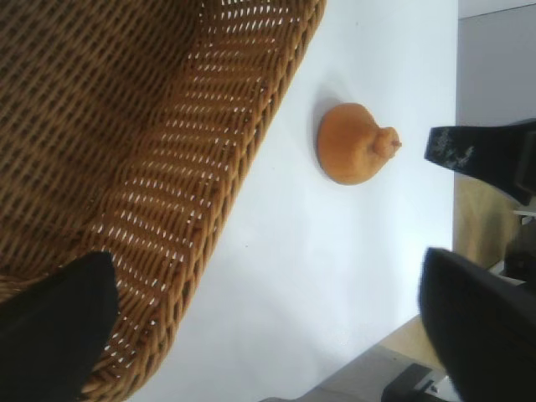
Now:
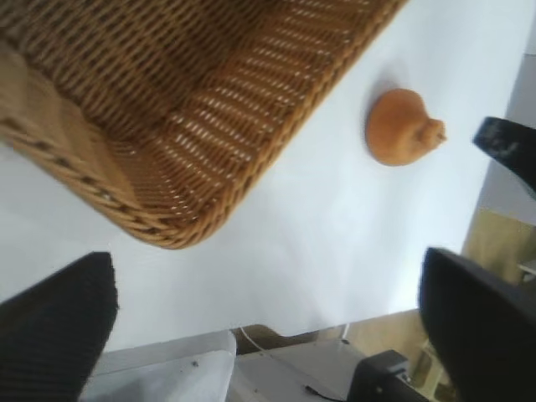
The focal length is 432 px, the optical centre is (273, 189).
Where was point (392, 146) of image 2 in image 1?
[349, 165]
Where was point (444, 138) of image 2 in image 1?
[399, 144]
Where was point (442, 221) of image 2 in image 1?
[425, 215]
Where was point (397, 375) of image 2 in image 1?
[426, 390]
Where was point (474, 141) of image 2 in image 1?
[427, 156]
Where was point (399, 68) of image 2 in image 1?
[334, 82]
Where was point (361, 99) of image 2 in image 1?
[303, 127]
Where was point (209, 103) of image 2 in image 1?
[129, 199]
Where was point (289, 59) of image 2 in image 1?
[205, 126]
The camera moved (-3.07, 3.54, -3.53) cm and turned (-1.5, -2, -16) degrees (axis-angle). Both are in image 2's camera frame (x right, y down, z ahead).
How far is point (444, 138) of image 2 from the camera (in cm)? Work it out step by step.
Match in image 1: (399, 144)
Lens distortion: small
With the camera's turn undone = (399, 144) rotated by (1.5, 2, 16) degrees = (425, 171)
Disparity in y = 171 − 138 = 33 px
Pixels from centre = 171 − 189 = -18 px
Depth = (focal length × move down − pixels from centre × move ahead) ÷ disparity = (432 × 3.54 − (-18) × (-3.53)) ÷ 33 = (1529.28 − 63.54) ÷ 33 = 1465.74 ÷ 33 = 44.4 cm
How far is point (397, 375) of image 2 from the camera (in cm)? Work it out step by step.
Match in image 1: (426, 390)
Lens distortion: small
With the camera's turn undone = (426, 390) rotated by (1.5, 2, 16) degrees = (381, 415)
Disparity in y = 415 − 375 = 40 px
Pixels from centre = 415 − 189 = 226 px
Depth = (focal length × move down − pixels from centre × move ahead) ÷ disparity = (432 × 3.54 − 226 × (-3.53)) ÷ 40 = (1529.28 − (-797.78)) ÷ 40 = 2327.06 ÷ 40 = 58.2 cm
